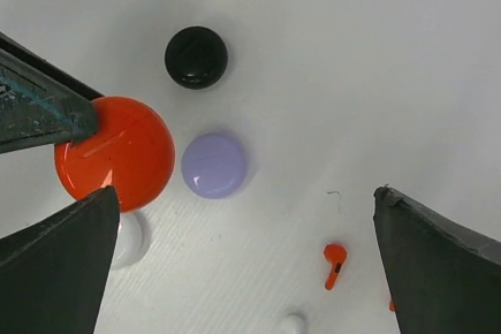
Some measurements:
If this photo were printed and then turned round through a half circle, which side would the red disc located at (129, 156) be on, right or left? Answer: right
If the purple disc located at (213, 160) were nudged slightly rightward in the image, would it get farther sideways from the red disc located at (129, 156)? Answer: yes
